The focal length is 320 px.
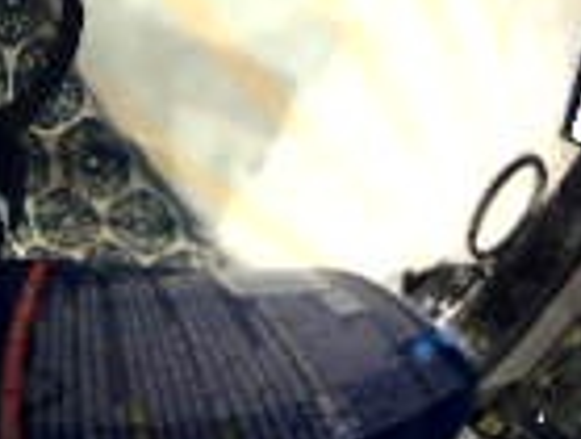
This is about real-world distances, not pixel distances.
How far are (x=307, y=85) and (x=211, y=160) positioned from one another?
2.95 inches

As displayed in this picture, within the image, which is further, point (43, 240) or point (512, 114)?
point (512, 114)

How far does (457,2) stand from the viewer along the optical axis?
0.178m

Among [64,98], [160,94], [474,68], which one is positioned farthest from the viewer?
[474,68]

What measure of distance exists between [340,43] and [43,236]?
0.213 m

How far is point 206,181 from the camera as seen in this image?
192 millimetres

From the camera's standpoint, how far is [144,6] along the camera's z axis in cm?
12.7

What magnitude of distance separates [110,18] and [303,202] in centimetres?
16.8

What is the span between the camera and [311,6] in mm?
154

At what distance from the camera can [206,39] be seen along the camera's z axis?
5.82 inches

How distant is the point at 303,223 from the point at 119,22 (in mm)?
178

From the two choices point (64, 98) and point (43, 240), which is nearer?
point (64, 98)

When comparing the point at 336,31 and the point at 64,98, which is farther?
the point at 336,31

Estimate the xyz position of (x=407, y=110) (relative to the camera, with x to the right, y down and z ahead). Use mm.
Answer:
(88, -80, 218)

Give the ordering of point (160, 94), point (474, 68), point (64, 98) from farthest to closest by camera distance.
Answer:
1. point (474, 68)
2. point (160, 94)
3. point (64, 98)

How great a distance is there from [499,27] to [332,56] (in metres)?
0.166

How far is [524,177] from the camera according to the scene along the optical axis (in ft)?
1.099

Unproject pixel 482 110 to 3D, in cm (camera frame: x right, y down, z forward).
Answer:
(17.5, -9.4, 24.5)

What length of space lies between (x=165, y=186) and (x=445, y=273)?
31.0cm

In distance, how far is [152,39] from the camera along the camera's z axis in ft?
0.453

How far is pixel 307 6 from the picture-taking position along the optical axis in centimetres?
15.4

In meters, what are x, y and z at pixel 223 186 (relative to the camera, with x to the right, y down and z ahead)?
(-0.042, -0.020, 0.198)

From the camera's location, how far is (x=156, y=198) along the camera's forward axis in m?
0.162
